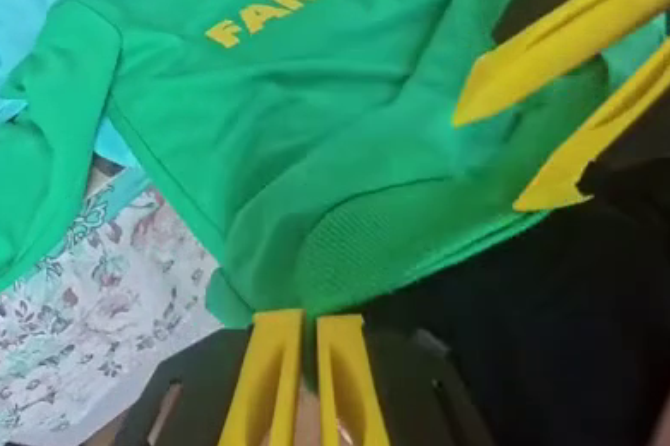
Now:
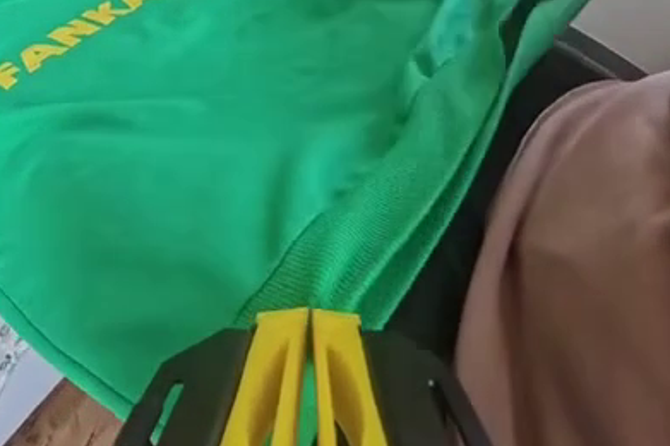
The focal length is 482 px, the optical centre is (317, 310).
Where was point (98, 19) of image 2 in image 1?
out of view
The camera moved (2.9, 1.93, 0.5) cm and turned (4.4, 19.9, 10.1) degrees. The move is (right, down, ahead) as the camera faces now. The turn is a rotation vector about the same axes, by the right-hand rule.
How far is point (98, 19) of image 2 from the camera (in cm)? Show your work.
In image 1: out of view, so can't triangulate
Depth ≈ 48.9 cm
